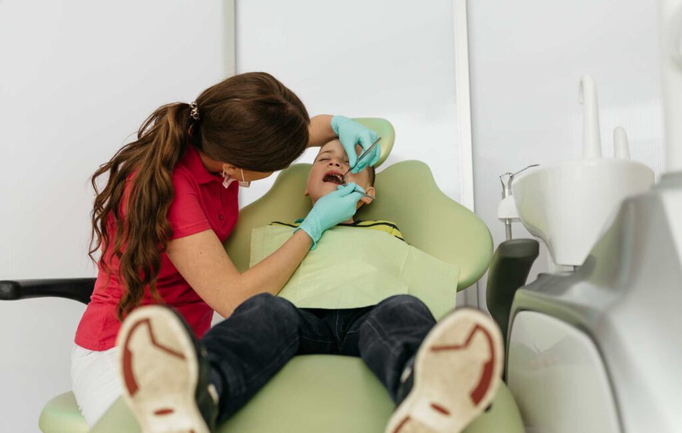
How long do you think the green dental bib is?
1.4 feet
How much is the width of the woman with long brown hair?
1.4 feet
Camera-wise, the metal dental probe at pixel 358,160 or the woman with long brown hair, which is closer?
The woman with long brown hair
